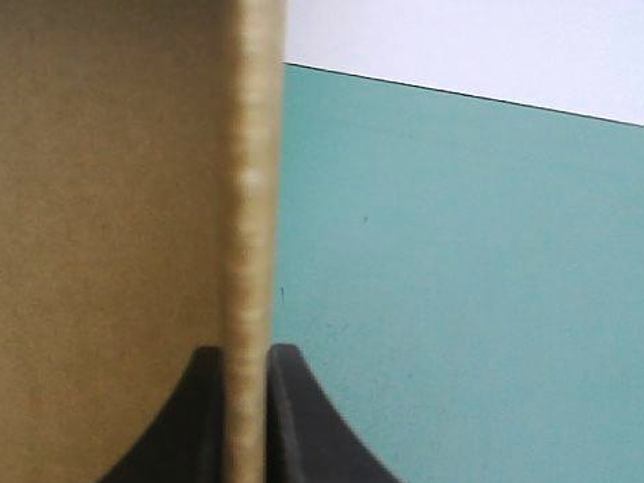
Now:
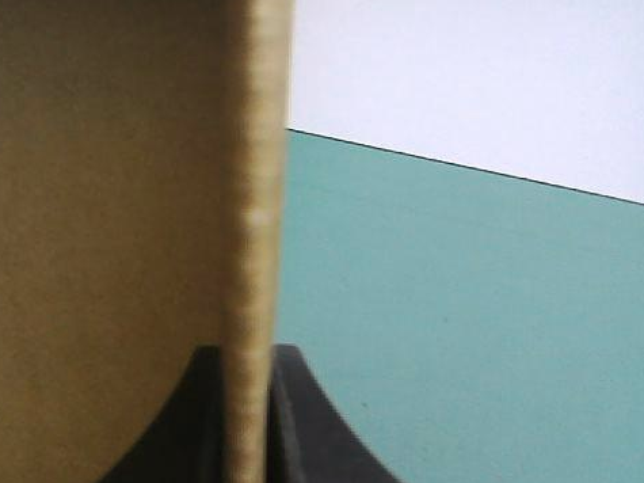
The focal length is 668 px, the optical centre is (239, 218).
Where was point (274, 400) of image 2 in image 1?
on the gripper
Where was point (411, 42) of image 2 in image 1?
out of view
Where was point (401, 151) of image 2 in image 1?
[344, 73]
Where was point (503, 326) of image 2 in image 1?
[415, 224]
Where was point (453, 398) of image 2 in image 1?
[360, 286]
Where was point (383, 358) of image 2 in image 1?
[301, 254]
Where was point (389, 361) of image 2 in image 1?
[306, 256]
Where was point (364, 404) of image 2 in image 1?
[279, 292]
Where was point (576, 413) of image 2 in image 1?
[473, 298]
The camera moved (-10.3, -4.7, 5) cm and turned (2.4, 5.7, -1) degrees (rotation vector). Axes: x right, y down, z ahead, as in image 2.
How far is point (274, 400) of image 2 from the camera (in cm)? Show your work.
In image 1: it moves with the camera, so can't triangulate
Depth by eye ~ 9.7 cm
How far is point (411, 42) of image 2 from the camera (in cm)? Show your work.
In image 1: out of view, so can't triangulate
Depth by eye ~ 55.3 cm
